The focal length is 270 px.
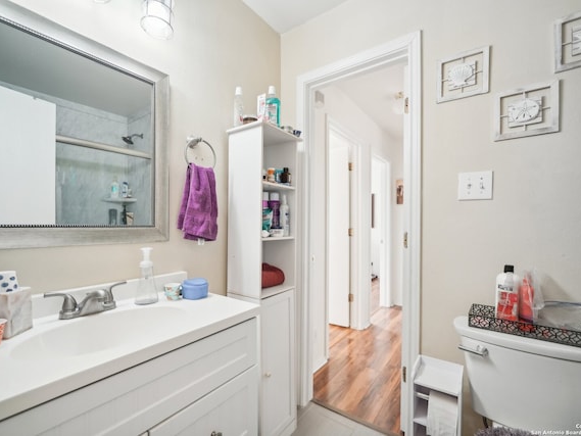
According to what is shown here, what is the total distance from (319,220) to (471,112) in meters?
1.25

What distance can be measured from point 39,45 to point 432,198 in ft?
5.38

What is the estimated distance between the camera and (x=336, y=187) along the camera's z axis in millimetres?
2966

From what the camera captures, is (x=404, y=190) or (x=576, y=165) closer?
(x=576, y=165)

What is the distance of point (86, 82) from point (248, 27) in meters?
1.03

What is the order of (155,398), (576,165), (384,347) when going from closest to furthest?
1. (155,398)
2. (576,165)
3. (384,347)

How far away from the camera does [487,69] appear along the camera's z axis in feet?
3.77

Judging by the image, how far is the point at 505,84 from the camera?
1.12m

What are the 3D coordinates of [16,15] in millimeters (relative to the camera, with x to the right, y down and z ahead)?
(-845, -625, 825)

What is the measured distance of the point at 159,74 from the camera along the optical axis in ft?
3.81

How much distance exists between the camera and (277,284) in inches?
57.8

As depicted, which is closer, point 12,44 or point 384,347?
point 12,44

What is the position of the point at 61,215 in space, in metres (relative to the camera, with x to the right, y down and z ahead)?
(-0.77, -0.01, 0.90)

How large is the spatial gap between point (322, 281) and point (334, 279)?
0.77m

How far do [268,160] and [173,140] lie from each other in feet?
1.96

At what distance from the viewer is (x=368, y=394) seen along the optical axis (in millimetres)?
1806

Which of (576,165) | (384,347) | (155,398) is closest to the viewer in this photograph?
(155,398)

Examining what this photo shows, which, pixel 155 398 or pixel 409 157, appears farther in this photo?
pixel 409 157

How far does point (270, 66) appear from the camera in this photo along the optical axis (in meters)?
1.76

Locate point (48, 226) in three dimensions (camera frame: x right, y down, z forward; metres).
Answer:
(-0.79, 0.03, 0.87)

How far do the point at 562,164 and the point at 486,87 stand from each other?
17.1 inches

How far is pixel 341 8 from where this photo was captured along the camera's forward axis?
1.58 metres

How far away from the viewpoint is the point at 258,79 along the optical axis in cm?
167
